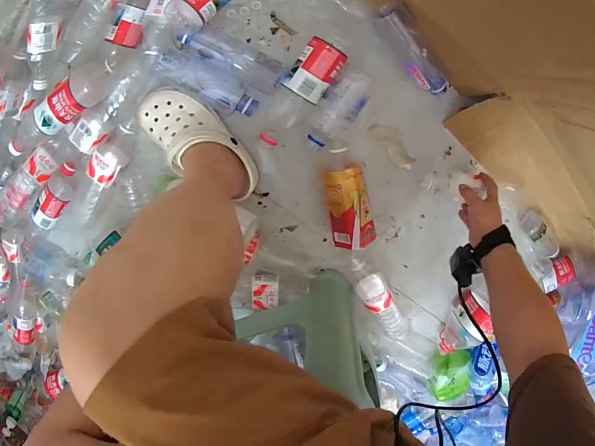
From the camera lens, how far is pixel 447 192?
0.61 metres

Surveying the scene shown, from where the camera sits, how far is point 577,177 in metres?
0.44

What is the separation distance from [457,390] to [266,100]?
2.725 ft

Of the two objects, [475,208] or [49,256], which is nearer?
[475,208]

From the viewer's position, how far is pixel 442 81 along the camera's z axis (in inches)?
19.40

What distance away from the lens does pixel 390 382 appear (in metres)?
0.79

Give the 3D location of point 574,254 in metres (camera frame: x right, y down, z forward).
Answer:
(0.662, 0.066, 0.637)

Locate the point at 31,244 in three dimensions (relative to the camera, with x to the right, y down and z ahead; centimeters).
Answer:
(-57.6, 3.5, 58.7)

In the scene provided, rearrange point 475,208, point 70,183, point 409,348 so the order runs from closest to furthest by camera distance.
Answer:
point 475,208
point 70,183
point 409,348

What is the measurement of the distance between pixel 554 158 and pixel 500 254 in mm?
236

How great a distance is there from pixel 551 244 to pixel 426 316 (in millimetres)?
340

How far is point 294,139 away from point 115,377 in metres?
0.46

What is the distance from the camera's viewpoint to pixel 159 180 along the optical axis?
573mm

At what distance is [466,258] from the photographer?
449 millimetres

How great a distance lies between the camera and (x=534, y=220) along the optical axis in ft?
1.97

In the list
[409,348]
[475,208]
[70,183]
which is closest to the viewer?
[475,208]

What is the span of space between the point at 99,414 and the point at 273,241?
48.4cm

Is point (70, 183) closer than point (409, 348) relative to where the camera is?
Yes

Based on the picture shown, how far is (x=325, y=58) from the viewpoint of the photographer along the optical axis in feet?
1.50

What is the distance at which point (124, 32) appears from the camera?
1.417 feet

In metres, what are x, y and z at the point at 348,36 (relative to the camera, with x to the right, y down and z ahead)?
(0.073, -0.284, 0.470)

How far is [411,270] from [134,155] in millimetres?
580

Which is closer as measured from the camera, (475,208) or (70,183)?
(475,208)
